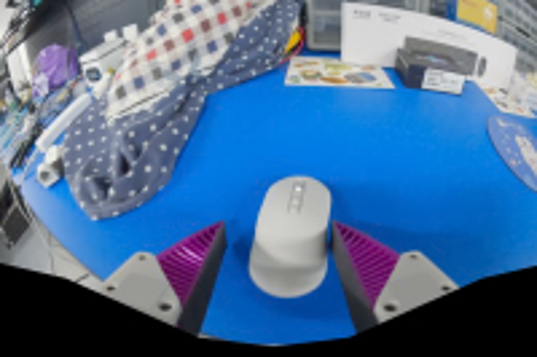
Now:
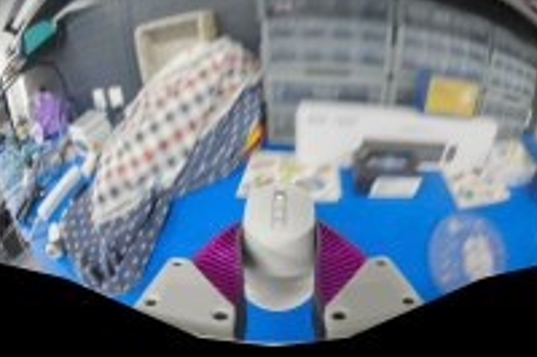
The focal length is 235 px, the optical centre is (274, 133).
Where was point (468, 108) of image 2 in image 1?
[491, 24]
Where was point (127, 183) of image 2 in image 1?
[157, 71]
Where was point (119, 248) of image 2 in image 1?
[140, 141]
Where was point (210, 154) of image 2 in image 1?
[254, 44]
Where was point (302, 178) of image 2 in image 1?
[350, 73]
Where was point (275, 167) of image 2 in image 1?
[320, 65]
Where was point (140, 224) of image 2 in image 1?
[171, 112]
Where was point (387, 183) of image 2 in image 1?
[437, 76]
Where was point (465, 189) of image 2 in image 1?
[500, 100]
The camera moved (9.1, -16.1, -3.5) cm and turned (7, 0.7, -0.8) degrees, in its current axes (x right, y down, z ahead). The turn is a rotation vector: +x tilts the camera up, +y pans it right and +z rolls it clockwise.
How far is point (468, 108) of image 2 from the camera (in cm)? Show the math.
Match in image 1: (491, 24)
Lens distortion: too large to triangulate
Depth by eye ~ 38.4 cm
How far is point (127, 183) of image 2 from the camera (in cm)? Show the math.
Match in image 1: (157, 71)
Lens distortion: too large to triangulate
Depth by eye ~ 38.9 cm
